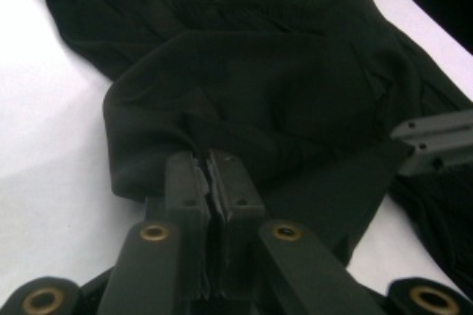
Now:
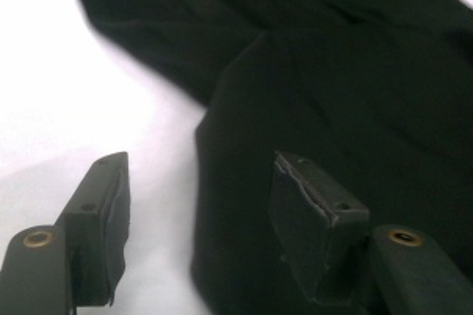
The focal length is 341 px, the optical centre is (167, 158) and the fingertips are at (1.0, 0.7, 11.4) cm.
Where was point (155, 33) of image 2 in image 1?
[118, 49]
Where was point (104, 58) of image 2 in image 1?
[68, 68]
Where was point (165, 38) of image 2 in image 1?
[126, 54]
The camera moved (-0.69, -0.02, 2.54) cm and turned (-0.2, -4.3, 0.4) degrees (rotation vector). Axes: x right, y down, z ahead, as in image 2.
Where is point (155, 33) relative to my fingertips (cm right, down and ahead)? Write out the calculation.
Match in image 1: (118, 49)
Lens distortion: small
Corrected for the turn = (118, 49) rotated by (0.2, 4.3, -0.4) degrees = (143, 49)
Parallax in y = 49 - 33 = 16 px
Pixels from centre = 49 - 158 = -109 px
Depth = (focal length * move down - pixels from centre * move ahead) / parallax = (341 * (-0.02) - (-109) * 2.54) / 16 = (-6.82 - (-276.86)) / 16 = 270.04 / 16 = 16.9 cm
Right of the camera = (x - centre x) * depth / focal length = (155 - 167) * 16.9 / 341 = -0.6 cm
Down from the camera = (y - centre y) * depth / focal length = (33 - 158) * 16.9 / 341 = -6.2 cm
Offset = (right, down, depth) - fingertips = (-0.6, -6.2, 16.9) - (1.0, 0.7, 11.4) = (-1.6, -6.9, 5.5) cm
Between the fingers? no
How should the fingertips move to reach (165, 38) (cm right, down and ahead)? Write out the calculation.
Match in image 1: (126, 54)
Lens distortion: small
Corrected for the turn = (126, 54) rotated by (0.2, 4.3, -0.4) degrees = (151, 54)
Parallax in y = 54 - 38 = 16 px
Pixels from centre = 54 - 158 = -104 px
Depth = (focal length * move down - pixels from centre * move ahead) / parallax = (341 * (-0.02) - (-104) * 2.54) / 16 = (-6.82 - (-264.16)) / 16 = 257.34 / 16 = 16.1 cm
Right of the camera = (x - centre x) * depth / focal length = (165 - 167) * 16.1 / 341 = -0.1 cm
Down from the camera = (y - centre y) * depth / focal length = (38 - 158) * 16.1 / 341 = -5.7 cm
Offset = (right, down, depth) - fingertips = (-0.1, -5.7, 16.1) - (1.0, 0.7, 11.4) = (-1.1, -6.4, 4.7) cm
Between the fingers? no
